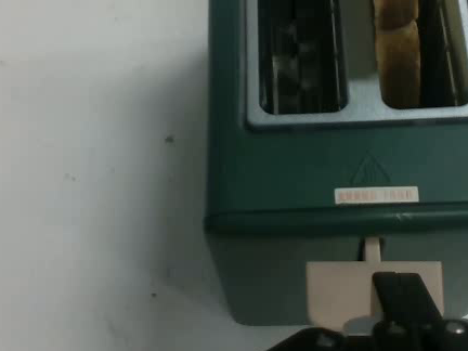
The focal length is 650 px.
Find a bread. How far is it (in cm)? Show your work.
Position in the image: (395, 7)
Opposite edges: (373, 21), (419, 17)
Size in the image = √((419 - 373)² + (21 - 17)²) = 46 px
Physical size ≈ 1.6 cm
Distance from the camera = focal length × physical size / size in the image = 650 × 1.6 / 46 = 22.6 cm
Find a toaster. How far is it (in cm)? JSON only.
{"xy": [375, 163], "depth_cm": 24.2}
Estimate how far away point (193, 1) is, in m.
0.49
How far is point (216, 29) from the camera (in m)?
0.28
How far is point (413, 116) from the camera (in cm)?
24.9
